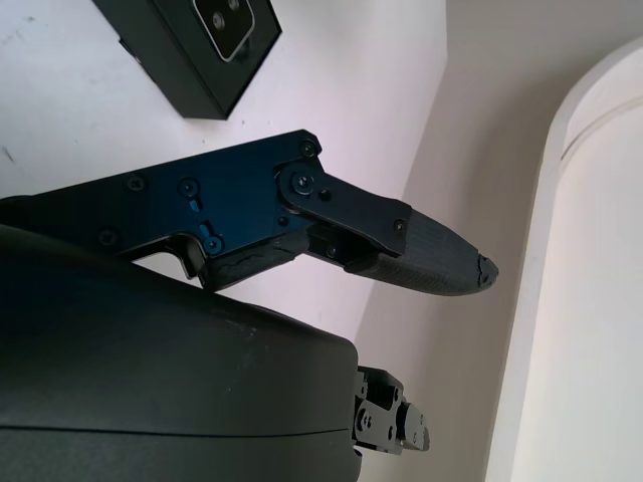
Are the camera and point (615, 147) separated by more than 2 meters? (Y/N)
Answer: N
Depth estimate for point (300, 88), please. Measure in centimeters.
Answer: 37.3
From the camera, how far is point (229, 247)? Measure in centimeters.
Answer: 8.1
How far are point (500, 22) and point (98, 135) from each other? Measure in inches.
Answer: 31.9
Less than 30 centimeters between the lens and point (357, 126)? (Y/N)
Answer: N
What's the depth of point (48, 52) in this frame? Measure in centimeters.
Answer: 18.3
